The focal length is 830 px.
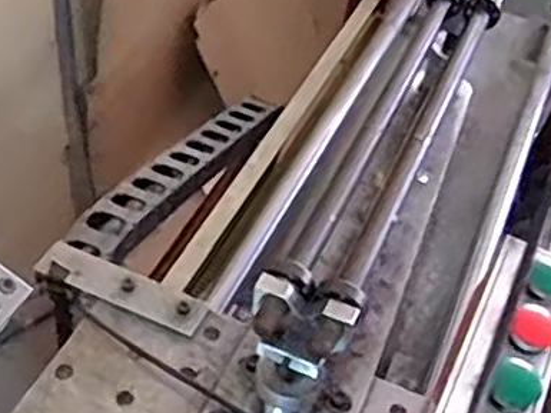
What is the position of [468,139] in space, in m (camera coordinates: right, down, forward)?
(0.281, -0.098, 1.210)

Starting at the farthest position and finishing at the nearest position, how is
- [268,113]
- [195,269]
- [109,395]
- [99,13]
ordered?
1. [99,13]
2. [268,113]
3. [195,269]
4. [109,395]

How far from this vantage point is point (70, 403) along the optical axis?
0.677 metres

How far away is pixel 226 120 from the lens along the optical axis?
110.0cm

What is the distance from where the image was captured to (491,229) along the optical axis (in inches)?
41.06

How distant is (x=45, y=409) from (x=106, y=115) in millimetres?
1004

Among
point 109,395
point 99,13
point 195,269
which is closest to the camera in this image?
point 109,395

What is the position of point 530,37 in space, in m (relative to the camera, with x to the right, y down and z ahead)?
(0.389, -0.258, 1.275)

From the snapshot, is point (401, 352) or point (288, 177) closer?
point (401, 352)

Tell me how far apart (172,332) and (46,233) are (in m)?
0.925

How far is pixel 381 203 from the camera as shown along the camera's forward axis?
2.745 ft

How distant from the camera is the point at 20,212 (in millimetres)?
1540

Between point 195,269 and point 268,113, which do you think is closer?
point 195,269

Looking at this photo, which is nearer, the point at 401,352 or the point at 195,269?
the point at 401,352

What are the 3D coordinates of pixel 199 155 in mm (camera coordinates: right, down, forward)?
(-92, -62, 1001)

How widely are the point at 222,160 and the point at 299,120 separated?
0.159 metres

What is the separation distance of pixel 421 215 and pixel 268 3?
1.368m

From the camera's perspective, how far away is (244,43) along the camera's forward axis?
2.100 meters

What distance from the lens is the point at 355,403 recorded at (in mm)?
690

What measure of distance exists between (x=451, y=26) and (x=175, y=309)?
44.8 centimetres

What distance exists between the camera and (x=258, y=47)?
6.967 ft

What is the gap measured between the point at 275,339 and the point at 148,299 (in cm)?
17.0

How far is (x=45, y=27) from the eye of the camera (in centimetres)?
143.5
